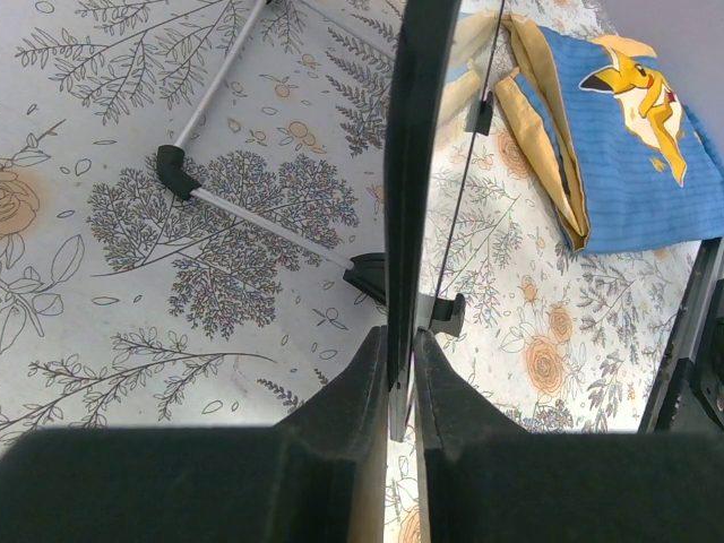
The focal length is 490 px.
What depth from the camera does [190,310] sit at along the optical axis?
0.214m

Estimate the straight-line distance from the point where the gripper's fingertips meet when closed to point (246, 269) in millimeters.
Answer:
110

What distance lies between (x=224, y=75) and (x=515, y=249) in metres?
0.222

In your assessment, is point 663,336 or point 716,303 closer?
point 663,336

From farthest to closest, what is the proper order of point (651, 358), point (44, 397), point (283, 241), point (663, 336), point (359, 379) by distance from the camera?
1. point (663, 336)
2. point (651, 358)
3. point (283, 241)
4. point (44, 397)
5. point (359, 379)

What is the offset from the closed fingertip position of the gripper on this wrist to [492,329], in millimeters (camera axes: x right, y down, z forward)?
(72, 18, 161)

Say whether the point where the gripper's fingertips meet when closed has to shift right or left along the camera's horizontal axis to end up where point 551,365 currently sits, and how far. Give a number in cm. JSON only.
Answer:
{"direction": "right", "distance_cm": 12.1}

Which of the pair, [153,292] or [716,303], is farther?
[716,303]

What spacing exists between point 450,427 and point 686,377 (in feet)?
1.516

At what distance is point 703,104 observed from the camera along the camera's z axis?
0.645 m

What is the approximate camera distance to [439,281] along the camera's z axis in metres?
0.296

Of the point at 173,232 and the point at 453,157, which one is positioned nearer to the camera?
the point at 173,232

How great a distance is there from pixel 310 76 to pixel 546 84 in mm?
222

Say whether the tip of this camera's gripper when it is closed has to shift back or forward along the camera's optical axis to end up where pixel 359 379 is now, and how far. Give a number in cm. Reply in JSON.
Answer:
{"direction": "back", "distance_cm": 4.8}

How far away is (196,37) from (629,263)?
0.401 meters

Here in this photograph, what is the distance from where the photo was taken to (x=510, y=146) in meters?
0.386

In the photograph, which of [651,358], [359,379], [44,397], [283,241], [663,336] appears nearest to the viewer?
[359,379]

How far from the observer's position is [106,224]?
207 mm

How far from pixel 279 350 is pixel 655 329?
373 mm

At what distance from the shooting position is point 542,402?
315mm

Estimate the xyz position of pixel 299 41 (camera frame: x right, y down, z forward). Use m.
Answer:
(-0.037, -0.138, 0.296)

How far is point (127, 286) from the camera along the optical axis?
8.04 inches

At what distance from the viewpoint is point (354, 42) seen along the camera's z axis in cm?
32.2

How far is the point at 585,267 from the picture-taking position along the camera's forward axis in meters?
0.394

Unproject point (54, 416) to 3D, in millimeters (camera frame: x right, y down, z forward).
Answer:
(-106, 51, 179)

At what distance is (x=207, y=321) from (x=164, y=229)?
44 mm

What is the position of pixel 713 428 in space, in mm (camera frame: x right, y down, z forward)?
(333, 149, 426)
